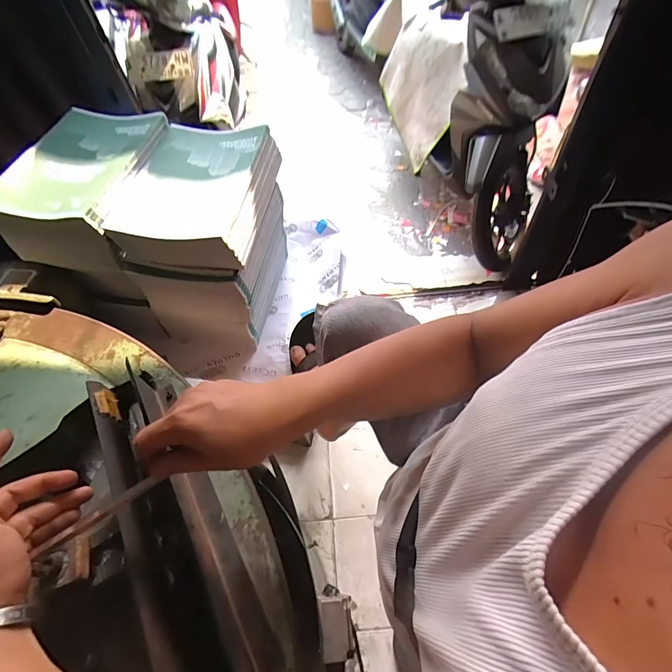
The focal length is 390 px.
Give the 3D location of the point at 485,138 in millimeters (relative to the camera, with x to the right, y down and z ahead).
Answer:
(468, -616, 1212)

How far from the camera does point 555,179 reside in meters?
1.123

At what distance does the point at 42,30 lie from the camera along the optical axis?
0.792m

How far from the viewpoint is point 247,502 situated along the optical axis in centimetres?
46.3

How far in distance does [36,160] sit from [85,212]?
0.515ft

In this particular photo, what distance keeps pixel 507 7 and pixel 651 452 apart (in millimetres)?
1119

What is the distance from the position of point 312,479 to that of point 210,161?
3.206 feet

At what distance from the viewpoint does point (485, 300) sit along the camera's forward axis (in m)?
1.538

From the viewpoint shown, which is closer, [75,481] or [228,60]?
[75,481]

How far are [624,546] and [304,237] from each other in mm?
963

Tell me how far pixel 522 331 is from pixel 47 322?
674 millimetres

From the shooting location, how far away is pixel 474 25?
3.503ft

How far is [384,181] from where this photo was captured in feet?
6.737

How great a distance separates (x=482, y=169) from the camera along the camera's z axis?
4.223 ft

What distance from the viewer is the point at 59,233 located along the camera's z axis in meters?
0.644

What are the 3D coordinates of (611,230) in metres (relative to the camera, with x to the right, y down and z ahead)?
(0.833, -0.319, 1.173)

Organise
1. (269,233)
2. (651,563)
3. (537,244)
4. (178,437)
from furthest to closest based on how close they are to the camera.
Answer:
(537,244) > (269,233) > (178,437) > (651,563)

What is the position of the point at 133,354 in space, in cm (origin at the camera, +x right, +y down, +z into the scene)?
(-30.2, 2.8, 57.9)

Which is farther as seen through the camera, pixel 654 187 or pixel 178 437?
pixel 654 187

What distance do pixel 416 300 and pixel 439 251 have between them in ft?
0.862

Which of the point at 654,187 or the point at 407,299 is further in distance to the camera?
the point at 407,299

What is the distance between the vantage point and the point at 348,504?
4.093 feet

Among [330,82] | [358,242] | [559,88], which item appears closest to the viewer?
[559,88]
